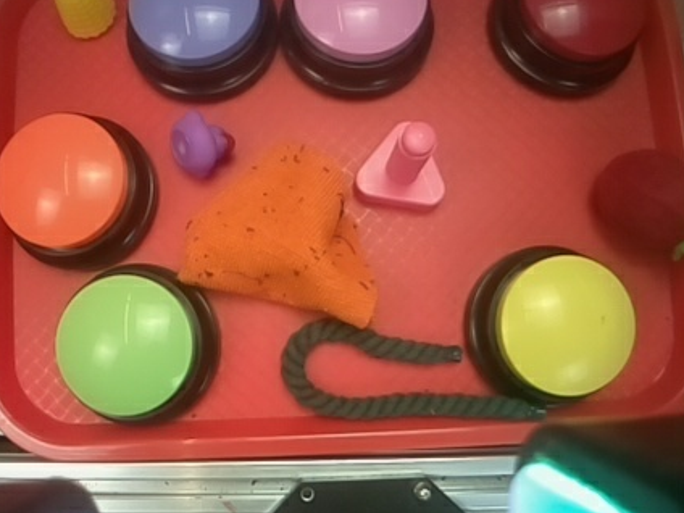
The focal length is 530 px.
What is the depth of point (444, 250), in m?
0.300
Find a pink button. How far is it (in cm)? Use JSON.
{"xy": [360, 8], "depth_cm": 27.5}
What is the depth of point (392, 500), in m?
0.274
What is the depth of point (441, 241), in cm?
30.0
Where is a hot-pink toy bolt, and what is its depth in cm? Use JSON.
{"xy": [404, 168], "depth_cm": 26.8}
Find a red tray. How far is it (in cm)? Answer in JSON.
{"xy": [462, 257], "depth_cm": 30.0}
